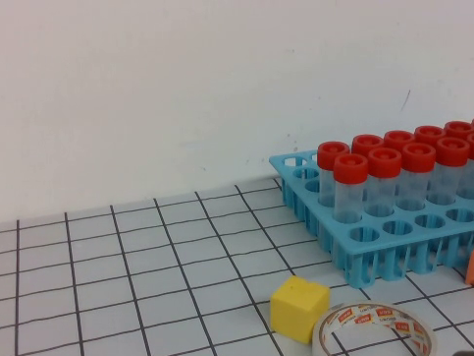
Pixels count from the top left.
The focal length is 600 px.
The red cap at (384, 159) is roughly 27 millimeters across.
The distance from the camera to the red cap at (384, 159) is 512 millimeters.
